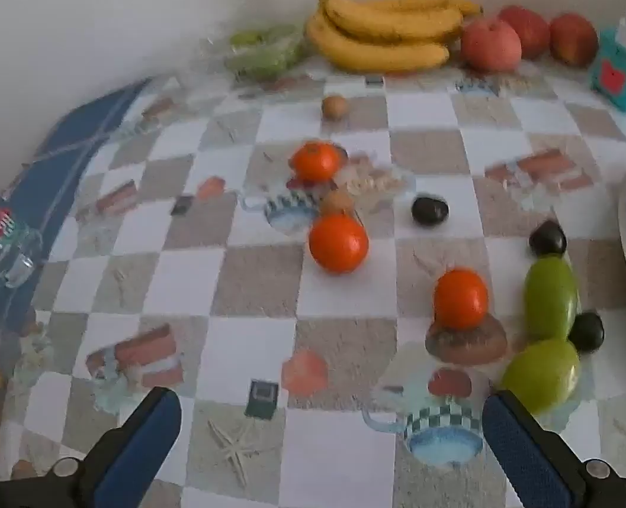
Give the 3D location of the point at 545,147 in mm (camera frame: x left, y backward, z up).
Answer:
(-213, -279, 104)

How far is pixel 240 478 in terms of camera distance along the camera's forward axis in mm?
190

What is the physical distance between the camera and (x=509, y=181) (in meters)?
0.27

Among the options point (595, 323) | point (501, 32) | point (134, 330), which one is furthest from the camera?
point (501, 32)

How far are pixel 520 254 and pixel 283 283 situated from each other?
17.4cm

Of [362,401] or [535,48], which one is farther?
[535,48]

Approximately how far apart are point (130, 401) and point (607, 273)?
372mm

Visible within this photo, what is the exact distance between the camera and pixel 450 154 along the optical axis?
0.965 ft

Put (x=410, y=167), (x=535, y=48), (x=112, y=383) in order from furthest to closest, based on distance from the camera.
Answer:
(x=535, y=48) > (x=410, y=167) > (x=112, y=383)

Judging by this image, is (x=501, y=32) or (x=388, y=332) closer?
(x=388, y=332)

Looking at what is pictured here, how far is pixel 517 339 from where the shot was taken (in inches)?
7.89

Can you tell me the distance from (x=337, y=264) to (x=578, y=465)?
18.9cm

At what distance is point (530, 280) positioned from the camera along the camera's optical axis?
0.20 m

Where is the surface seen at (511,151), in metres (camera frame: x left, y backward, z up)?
(-0.176, -0.283, 0.096)

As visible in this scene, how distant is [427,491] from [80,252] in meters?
0.39

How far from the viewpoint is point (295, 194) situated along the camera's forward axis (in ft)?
1.00

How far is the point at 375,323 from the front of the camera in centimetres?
22.9

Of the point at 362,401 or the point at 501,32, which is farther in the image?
the point at 501,32

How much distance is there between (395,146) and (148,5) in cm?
48.7

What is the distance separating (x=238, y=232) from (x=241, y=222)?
0.01 metres

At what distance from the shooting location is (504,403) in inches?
3.35

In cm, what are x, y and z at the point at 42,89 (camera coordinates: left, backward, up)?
(57.7, -56.0, 36.6)

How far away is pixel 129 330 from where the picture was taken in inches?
10.53
